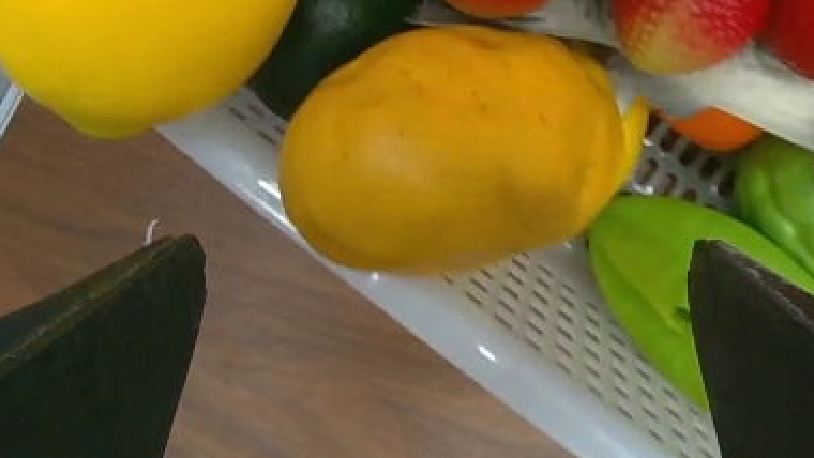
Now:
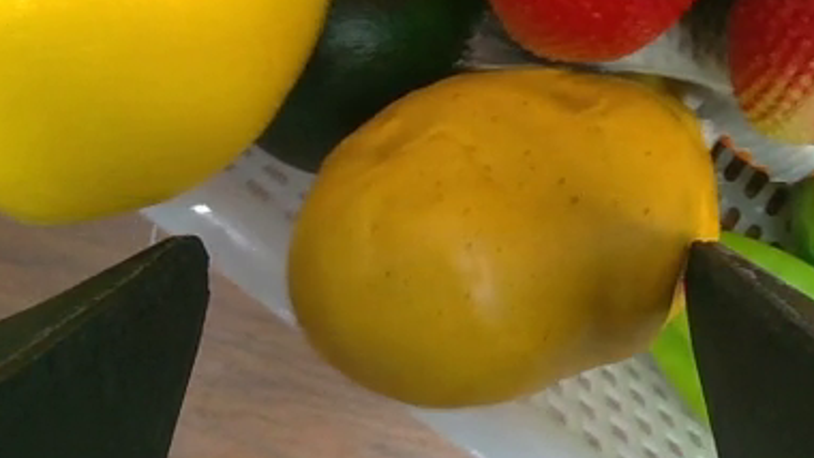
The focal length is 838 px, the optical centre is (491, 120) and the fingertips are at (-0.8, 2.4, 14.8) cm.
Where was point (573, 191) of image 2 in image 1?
[482, 100]
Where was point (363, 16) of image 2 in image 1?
out of view
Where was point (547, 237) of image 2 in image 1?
[464, 133]
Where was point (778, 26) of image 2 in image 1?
out of view
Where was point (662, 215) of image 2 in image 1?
[554, 121]
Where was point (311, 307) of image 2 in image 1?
[290, 187]
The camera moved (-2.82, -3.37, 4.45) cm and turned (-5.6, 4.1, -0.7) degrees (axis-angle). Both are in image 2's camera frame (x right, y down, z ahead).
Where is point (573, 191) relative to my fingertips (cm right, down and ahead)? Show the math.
Match in image 1: (482, 100)
Lens distortion: small
Corrected for the turn = (482, 100) rotated by (5.6, -4.1, 0.7) degrees = (422, 17)
Disparity in y = 17 - 191 = -174 px
Pixels from centre = 17 - 120 = -103 px
Depth = (focal length × move down - pixels from centre × move ahead) / disparity = (838 × (-3.37) - (-103) × 4.45) / (-174) = (-2824.06 - (-458.35)) / (-174) = -2365.71 / (-174) = 13.6 cm
Right of the camera = (x - centre x) × depth / focal length = (573 - 491) × 13.6 / 838 = 1.3 cm
Down from the camera = (y - centre y) × depth / focal length = (191 - 120) × 13.6 / 838 = 1.2 cm
Offset = (right, down, depth) - fingertips = (1.3, 1.2, 13.6) - (-0.8, 2.4, 14.8) = (2.1, -1.2, -1.2) cm
Is that point where the fingertips would close? maybe
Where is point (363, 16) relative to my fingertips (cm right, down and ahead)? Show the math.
Match in image 1: out of view, so can't triangulate
Depth by eye ≈ 16.0 cm
Right of the camera = (x - centre x) × depth / focal length = (363 - 491) × 16.0 / 838 = -2.4 cm
Down from the camera = (y - centre y) × depth / focal length = (16 - 120) × 16.0 / 838 = -2.0 cm
Offset = (right, down, depth) - fingertips = (-2.4, -2.0, 16.0) - (-0.8, 2.4, 14.8) = (-1.6, -4.4, 1.2) cm
Is that point where the fingertips would close? no
